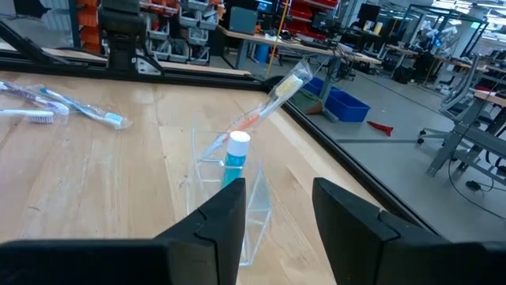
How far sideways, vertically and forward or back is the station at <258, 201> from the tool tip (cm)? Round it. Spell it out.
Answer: One centimetre left, thirteen centimetres down and nineteen centimetres forward
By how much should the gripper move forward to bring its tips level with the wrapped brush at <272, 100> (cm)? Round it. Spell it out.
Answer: Twenty-one centimetres
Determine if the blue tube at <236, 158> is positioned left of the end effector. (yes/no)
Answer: Yes
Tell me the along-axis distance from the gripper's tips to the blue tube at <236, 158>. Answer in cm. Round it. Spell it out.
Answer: Sixteen centimetres
